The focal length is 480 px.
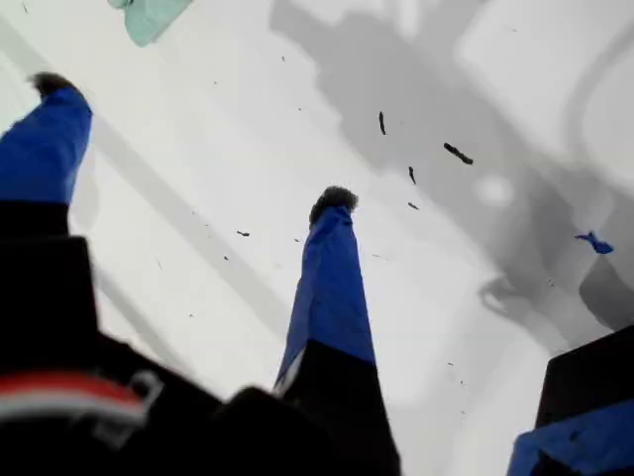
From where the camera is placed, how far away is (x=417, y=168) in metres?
0.233

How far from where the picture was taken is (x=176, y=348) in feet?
1.428

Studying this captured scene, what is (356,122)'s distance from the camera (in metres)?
0.239

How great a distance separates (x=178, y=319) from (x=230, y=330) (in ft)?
0.202

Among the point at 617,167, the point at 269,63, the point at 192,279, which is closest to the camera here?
the point at 617,167

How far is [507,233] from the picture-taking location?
225 millimetres

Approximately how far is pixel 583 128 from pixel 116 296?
40.1cm

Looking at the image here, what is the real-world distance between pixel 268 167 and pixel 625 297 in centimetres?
18.9

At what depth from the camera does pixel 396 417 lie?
311 mm

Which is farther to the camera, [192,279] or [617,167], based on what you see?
[192,279]

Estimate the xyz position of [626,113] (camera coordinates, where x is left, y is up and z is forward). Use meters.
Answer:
(-0.118, 0.047, 0.184)

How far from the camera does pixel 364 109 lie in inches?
9.21

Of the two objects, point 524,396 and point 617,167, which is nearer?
point 617,167

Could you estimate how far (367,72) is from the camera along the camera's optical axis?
0.225 metres

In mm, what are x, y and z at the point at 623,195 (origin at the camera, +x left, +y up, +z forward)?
(-124, 17, 196)

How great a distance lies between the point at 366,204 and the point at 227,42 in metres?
0.115

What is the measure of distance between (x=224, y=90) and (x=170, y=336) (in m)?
0.242

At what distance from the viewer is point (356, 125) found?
0.240 m

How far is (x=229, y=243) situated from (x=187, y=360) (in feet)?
0.507

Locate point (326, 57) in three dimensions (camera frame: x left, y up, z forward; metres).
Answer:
(-0.006, 0.087, 0.233)

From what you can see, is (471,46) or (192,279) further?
(192,279)

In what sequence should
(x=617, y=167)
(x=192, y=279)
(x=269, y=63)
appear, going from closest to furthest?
(x=617, y=167) → (x=269, y=63) → (x=192, y=279)

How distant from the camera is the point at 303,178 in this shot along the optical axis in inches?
10.76
